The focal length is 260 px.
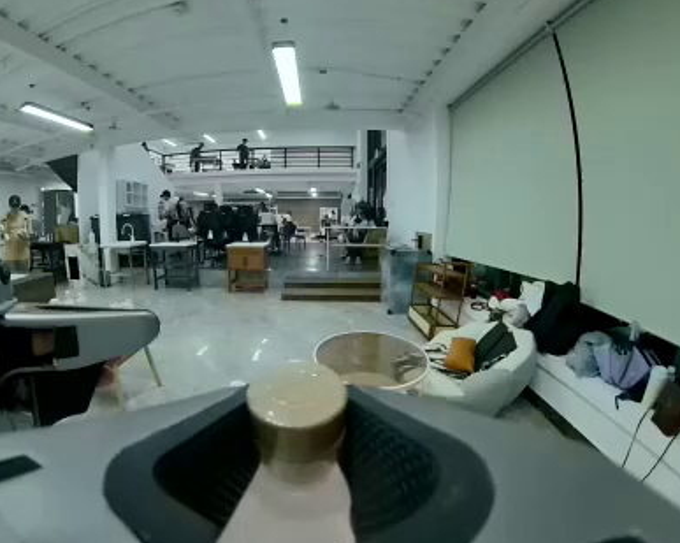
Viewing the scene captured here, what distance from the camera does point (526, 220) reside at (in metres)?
1.90

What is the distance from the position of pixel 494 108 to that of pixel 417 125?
1.50 meters

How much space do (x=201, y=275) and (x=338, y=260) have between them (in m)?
2.64

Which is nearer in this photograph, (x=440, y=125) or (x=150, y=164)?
(x=440, y=125)

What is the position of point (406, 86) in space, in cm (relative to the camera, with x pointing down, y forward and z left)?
(-232.5, 292.2, -90.6)

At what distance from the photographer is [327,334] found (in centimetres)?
261.4

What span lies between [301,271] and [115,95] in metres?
3.66

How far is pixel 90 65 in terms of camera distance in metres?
1.52

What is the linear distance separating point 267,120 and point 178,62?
1.76m

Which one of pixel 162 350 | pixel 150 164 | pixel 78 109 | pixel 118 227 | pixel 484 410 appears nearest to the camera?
pixel 484 410

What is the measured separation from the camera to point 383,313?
128.75 inches

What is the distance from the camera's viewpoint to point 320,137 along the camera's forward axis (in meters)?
5.50

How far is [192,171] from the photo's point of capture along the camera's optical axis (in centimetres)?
493.3

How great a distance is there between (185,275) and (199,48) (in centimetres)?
333.9

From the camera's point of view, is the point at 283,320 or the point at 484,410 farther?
the point at 283,320

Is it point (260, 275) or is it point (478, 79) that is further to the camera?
point (260, 275)

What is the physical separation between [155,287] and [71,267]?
169.7 cm

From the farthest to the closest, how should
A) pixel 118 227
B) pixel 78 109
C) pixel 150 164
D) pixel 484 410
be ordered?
pixel 150 164 → pixel 118 227 → pixel 78 109 → pixel 484 410

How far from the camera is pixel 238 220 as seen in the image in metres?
4.46

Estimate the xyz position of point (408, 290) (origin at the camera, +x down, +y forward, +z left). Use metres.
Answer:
(0.236, 3.187, -0.826)

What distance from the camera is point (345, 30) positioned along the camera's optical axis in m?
1.82

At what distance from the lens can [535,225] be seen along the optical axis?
1.81 metres

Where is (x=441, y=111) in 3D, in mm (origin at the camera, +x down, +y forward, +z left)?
(-1915, 2846, -1285)
